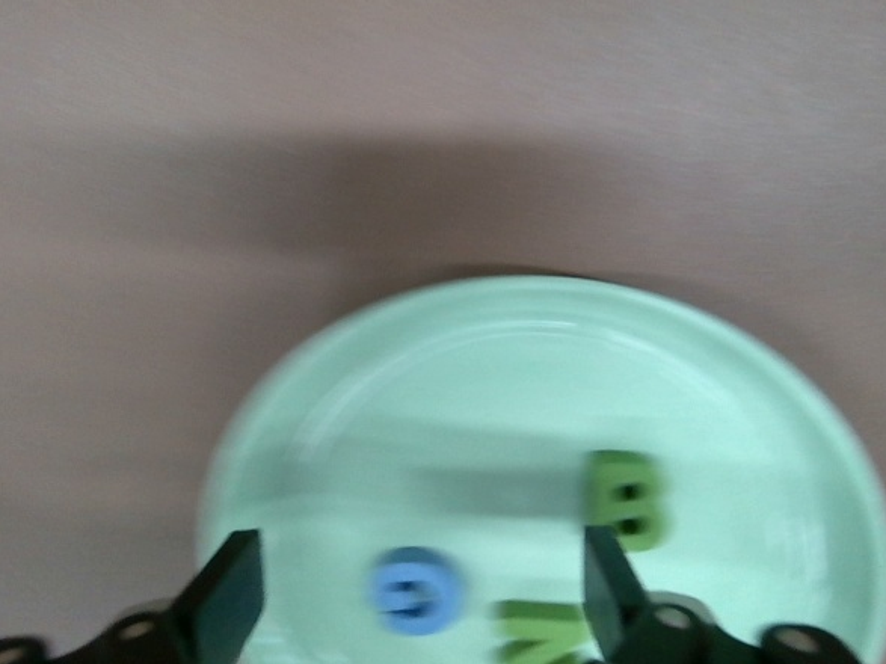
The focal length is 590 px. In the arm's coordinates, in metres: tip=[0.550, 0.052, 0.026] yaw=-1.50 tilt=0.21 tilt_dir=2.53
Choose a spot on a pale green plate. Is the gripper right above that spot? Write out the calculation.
Pale green plate: pixel (438, 423)
Where the gripper would land: (436, 492)
Error right in the image ≈ 0.002 m
Error up in the image ≈ 0.024 m
Image right, in the arm's axes = (cos(yaw), sin(yaw)) = (cos(-1.50), sin(-1.50)) = (0.071, -0.997)
Image up, in the arm's axes = (-sin(yaw), cos(yaw)) = (0.997, 0.071)
Move = error right × image right + error up × image up = 0.002 × (0.071, -0.997) + 0.024 × (0.997, 0.071) = (0.024, 0.000) m
Goal = tip + move = (0.550, 0.052) + (0.024, 0.000) = (0.574, 0.052) m
Length of the move = √(0.024² + 0.000²) = 0.024 m
Lined up (within 0.02 m)? 0.024 ≥ 0.02, so no
